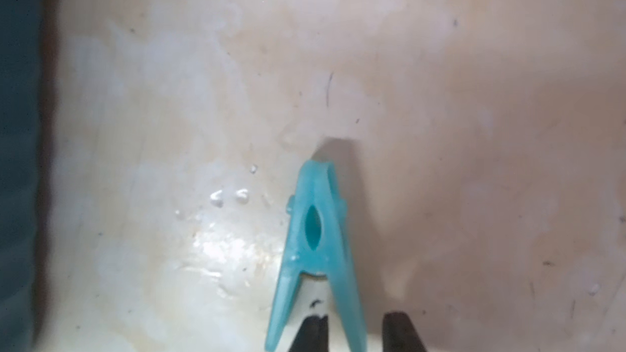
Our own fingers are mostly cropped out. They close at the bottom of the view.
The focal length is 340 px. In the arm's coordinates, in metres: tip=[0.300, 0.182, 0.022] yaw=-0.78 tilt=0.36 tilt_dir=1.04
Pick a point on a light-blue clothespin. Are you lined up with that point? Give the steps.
Light-blue clothespin: pixel (319, 251)
Going straight down, the gripper lands at: (366, 333)
Gap right in the image ≈ -0.013 m
Gap up in the image ≈ 0.025 m
Image right, in the arm's axes = (cos(yaw), sin(yaw)) = (cos(-0.78), sin(-0.78)) = (0.711, -0.703)
Image up, in the arm's axes = (-sin(yaw), cos(yaw)) = (0.703, 0.711)
Move = gap right × image right + gap up × image up = -0.013 × (0.711, -0.703) + 0.025 × (0.703, 0.711) = (0.008, 0.027) m
New position = tip + move = (0.300, 0.182) + (0.008, 0.027) = (0.308, 0.209) m
Distance to move = √(0.008² + 0.027²) = 0.028 m
Lined up (within 0.02 m)? 0.028 ≥ 0.02, so no
